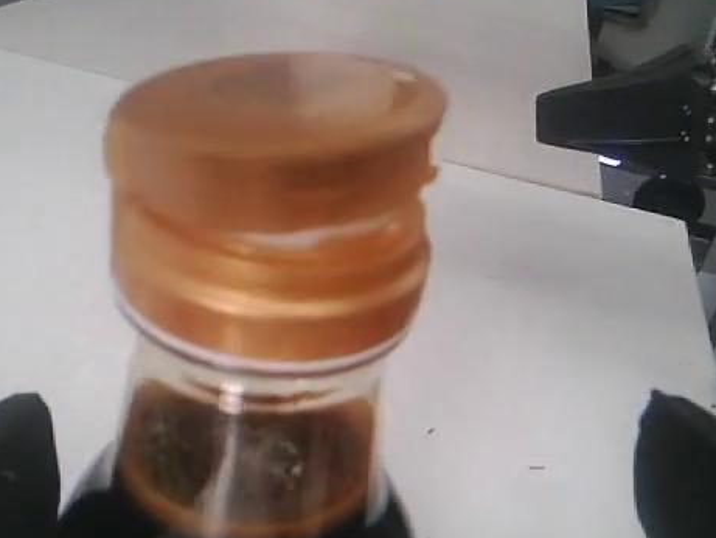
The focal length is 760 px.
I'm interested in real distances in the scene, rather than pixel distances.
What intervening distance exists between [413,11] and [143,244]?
118.2 cm

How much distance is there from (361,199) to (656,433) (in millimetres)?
65

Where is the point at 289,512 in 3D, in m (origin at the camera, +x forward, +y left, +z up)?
(0.100, 0.009, -0.031)

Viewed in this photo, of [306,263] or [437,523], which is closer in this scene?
[306,263]

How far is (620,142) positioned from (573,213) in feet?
0.96

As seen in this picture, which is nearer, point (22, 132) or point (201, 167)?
point (201, 167)

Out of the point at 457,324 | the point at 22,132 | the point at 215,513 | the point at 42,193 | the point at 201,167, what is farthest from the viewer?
the point at 22,132

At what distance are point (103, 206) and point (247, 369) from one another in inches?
18.72

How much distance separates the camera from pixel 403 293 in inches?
3.48

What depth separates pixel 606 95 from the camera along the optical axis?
33.1cm

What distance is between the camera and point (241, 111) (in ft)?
0.27

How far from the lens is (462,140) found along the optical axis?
729 mm

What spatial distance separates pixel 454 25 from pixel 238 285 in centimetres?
113.4

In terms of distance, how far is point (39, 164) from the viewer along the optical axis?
566mm

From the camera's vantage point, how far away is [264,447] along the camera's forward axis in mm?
95

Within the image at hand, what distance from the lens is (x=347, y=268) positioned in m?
0.08

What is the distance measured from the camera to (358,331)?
0.09 metres

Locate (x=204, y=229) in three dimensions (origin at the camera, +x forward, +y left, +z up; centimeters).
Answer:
(7.7, 1.6, 0.4)

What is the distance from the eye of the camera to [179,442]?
0.10 m

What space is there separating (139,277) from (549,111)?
0.963ft

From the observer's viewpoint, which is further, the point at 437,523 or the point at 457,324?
the point at 457,324

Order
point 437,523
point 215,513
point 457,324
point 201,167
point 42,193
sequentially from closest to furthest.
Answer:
point 201,167
point 215,513
point 437,523
point 457,324
point 42,193

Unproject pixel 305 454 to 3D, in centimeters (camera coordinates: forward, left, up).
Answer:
(9.8, 0.7, -2.4)
